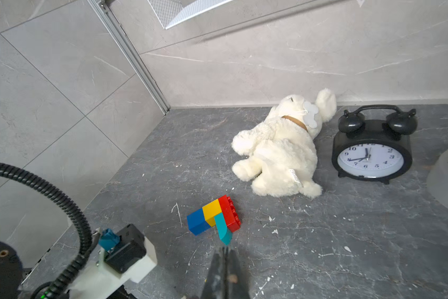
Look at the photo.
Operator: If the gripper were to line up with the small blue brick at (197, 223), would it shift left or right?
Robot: Left.
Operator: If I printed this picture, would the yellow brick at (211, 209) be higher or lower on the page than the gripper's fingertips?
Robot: Higher.
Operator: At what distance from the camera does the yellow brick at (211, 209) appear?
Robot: 36.6 cm.
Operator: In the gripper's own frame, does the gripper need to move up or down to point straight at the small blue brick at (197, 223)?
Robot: Down.
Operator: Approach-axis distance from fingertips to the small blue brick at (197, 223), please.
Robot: 19.9 cm.
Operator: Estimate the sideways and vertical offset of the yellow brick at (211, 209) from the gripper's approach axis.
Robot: Left: 3.6 cm / down: 16.9 cm.
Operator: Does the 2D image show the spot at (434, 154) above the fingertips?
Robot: Yes.
